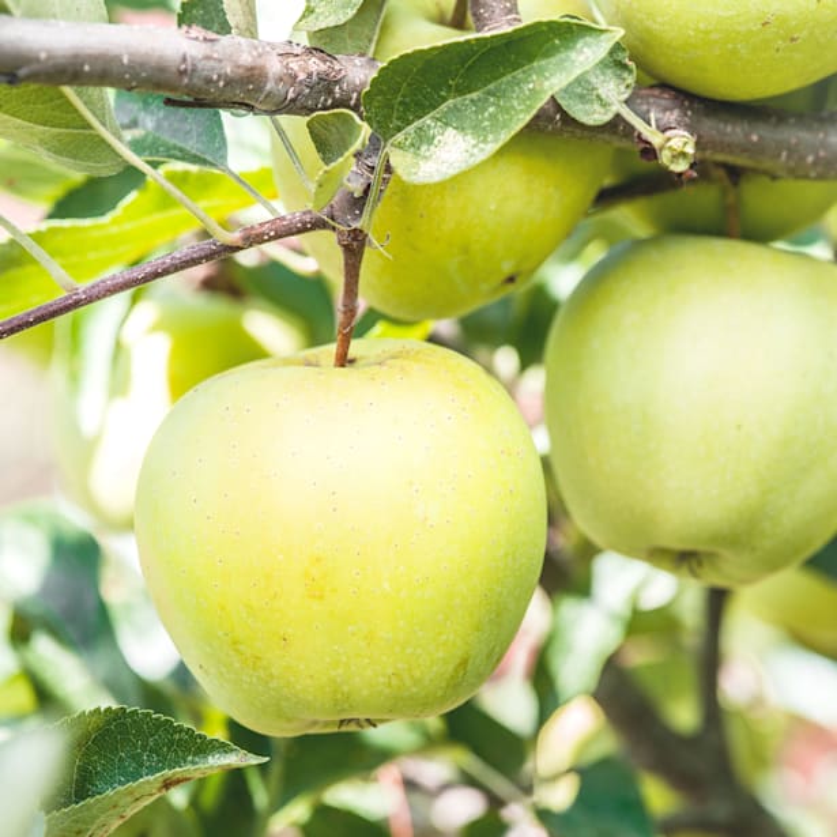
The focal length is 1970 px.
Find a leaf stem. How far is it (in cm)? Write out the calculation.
Location: (150, 170)
Edges: (61, 91), (234, 244)
Size in pixels = sqrt((234 - 61)^2 + (244 - 91)^2) = 231 px
Actual size: about 4.3 cm
Distance = focal length * actual size / size in pixels = 1970 * 4.3 / 231 = 36.7 cm
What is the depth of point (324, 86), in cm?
37.2
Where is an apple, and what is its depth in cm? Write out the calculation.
Location: (343, 535)
Edges: (159, 613), (535, 453)
Size in pixels = sqrt((535 - 159)^2 + (613 - 453)^2) = 409 px
Actual size: about 7.8 cm
Distance = focal length * actual size / size in pixels = 1970 * 7.8 / 409 = 37.6 cm
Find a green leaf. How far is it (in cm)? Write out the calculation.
Location: (475, 93)
Edges: (383, 136), (617, 30)
Size in pixels = sqrt((617 - 383)^2 + (136 - 30)^2) = 257 px
Actual size: about 4.7 cm
Distance = focal length * actual size / size in pixels = 1970 * 4.7 / 257 = 36.0 cm
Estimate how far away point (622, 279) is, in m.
0.452
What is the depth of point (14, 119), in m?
0.363
